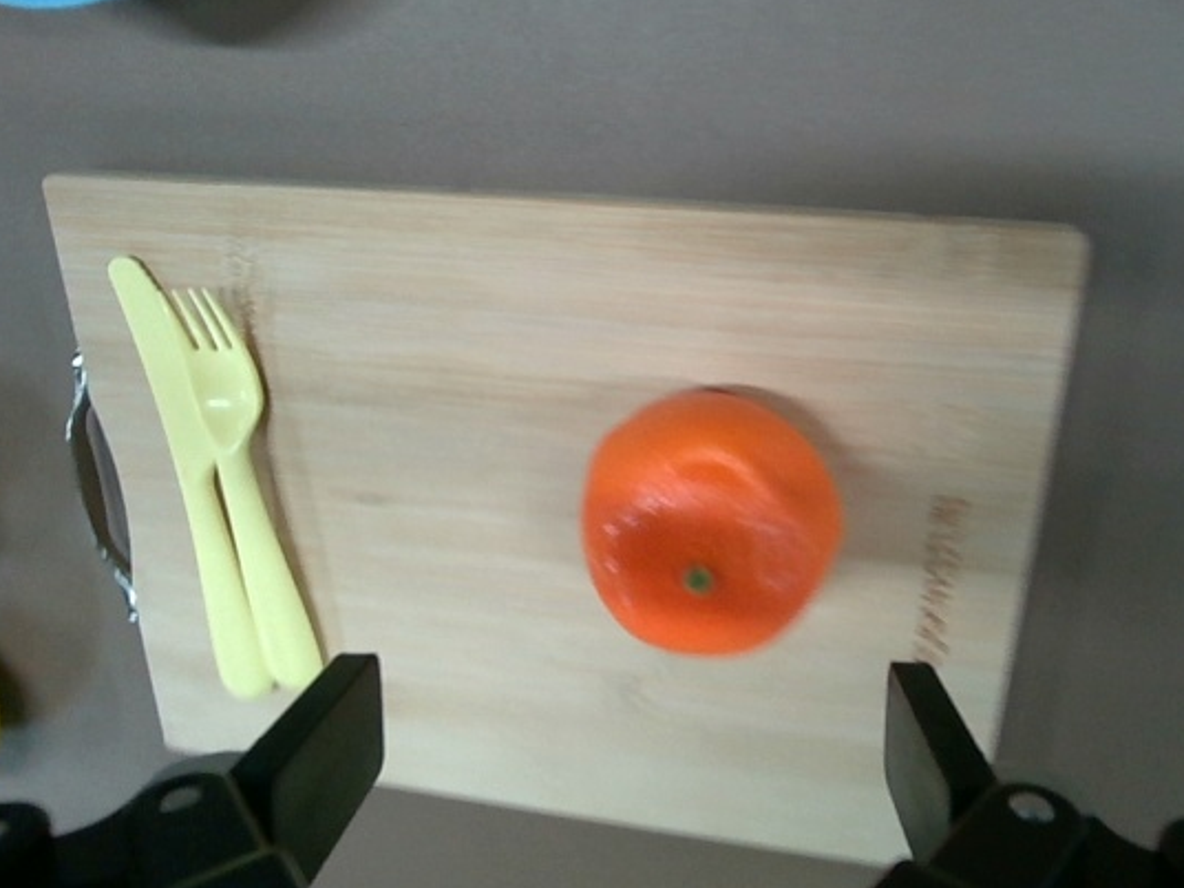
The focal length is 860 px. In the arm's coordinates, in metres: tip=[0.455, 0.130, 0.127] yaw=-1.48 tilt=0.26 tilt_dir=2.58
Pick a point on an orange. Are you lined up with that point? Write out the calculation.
Orange: pixel (714, 518)
Spot straight below the gripper: (691, 545)
Gap right in the image ≈ 0.006 m
Gap up in the image ≈ 0.009 m
Image right, in the arm's axes = (cos(yaw), sin(yaw)) = (cos(-1.48), sin(-1.48)) = (0.091, -0.996)
Image up, in the arm's axes = (-sin(yaw), cos(yaw)) = (0.996, 0.091)
Move = gap right × image right + gap up × image up = 0.006 × (0.091, -0.996) + 0.009 × (0.996, 0.091) = (0.010, -0.005) m
New position = tip + move = (0.455, 0.130) + (0.010, -0.005) = (0.465, 0.125) m
Length of the move = √(0.010² + (-0.005)²) = 0.011 m
Lined up (within 0.02 m)? 0.011 < 0.02, so yes
